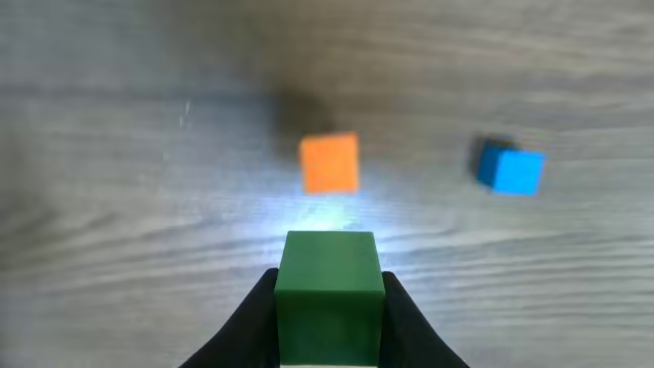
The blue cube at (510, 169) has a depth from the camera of 20.7 centimeters.
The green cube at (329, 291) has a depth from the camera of 8.0 centimeters.
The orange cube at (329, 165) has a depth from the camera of 17.1 centimeters.
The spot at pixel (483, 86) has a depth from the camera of 22.1 centimeters.
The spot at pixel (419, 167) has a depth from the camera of 23.4 centimeters.
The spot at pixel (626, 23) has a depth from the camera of 21.4 centimeters.
